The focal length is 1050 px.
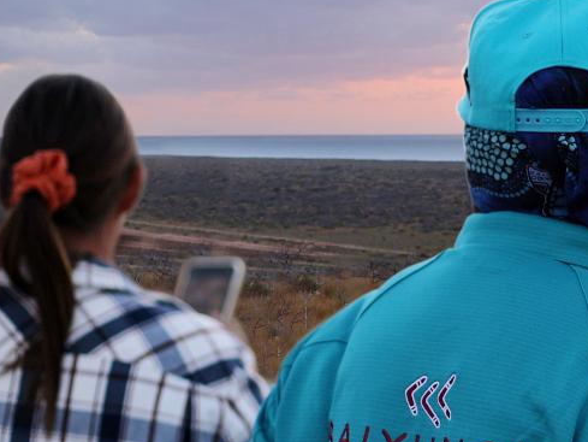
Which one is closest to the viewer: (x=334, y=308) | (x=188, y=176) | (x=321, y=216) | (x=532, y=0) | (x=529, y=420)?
(x=529, y=420)

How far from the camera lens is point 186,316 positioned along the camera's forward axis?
190 cm

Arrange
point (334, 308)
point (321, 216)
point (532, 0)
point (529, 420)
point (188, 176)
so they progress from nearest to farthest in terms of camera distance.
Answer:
1. point (529, 420)
2. point (532, 0)
3. point (334, 308)
4. point (321, 216)
5. point (188, 176)

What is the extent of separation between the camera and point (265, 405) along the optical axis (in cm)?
153

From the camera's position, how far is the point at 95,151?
6.34 ft

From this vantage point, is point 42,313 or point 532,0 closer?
point 532,0

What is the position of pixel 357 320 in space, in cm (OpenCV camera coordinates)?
(9, 13, 140)

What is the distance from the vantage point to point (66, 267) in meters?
1.81

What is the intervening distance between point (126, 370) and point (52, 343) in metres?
0.13

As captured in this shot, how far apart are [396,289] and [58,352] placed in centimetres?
71

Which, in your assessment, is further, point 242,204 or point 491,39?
point 242,204

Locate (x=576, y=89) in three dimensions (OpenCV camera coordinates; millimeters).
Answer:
(342, -159, 1244)

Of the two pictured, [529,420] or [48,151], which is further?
[48,151]

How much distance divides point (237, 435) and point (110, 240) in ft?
1.43

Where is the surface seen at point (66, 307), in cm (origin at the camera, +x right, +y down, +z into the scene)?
(-38, 15, 181)

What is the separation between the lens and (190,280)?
2.02 metres

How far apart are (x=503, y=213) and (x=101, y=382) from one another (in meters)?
0.84

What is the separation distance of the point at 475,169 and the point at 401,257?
24.1m

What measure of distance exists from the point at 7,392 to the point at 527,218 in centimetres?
99

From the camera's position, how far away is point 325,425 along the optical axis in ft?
4.58

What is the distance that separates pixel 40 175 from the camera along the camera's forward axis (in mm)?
1847

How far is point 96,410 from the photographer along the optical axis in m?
1.81

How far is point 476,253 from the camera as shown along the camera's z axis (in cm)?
128
